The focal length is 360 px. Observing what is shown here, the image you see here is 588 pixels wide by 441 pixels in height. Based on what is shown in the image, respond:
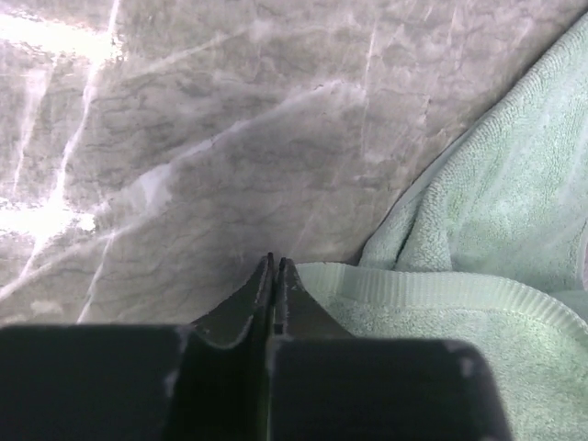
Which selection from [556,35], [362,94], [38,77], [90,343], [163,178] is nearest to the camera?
[90,343]

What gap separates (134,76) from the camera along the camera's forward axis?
114mm

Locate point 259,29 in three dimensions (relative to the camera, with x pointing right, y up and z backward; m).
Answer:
(-0.012, 0.067, -0.124)

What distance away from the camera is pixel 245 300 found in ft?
0.315

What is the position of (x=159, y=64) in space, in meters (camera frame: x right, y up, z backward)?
(-0.043, 0.051, -0.115)

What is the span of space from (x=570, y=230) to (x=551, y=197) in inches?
1.40

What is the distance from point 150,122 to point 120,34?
2.7cm

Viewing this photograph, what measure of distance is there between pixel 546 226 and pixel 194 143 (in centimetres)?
20.4

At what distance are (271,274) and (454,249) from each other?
109 millimetres

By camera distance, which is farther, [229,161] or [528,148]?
[528,148]

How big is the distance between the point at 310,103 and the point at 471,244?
0.382 ft

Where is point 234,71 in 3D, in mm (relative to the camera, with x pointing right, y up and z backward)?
(-20, 53, -125)

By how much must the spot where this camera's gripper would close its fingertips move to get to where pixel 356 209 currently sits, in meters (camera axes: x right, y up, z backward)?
(0.034, 0.024, -0.013)

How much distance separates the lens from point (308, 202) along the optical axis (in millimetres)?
152

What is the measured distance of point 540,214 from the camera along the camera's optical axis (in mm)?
204

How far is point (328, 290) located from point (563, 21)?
0.178 metres

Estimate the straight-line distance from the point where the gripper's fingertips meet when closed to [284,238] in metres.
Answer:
0.012

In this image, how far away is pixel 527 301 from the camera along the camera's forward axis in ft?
0.455

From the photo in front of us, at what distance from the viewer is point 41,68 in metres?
0.104

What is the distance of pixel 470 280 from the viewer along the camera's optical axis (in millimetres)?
139

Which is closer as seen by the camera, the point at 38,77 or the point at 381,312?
the point at 38,77

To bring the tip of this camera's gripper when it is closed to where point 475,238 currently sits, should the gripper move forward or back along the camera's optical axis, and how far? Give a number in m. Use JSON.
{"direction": "forward", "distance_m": 0.039}

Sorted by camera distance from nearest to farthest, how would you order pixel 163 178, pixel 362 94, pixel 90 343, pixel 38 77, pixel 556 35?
pixel 90 343, pixel 38 77, pixel 163 178, pixel 362 94, pixel 556 35

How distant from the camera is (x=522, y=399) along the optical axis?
0.453 feet

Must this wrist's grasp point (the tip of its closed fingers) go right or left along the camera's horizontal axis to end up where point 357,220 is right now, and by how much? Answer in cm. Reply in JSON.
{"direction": "right", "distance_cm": 3.6}

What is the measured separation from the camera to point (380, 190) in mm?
165

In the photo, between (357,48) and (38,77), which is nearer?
(38,77)
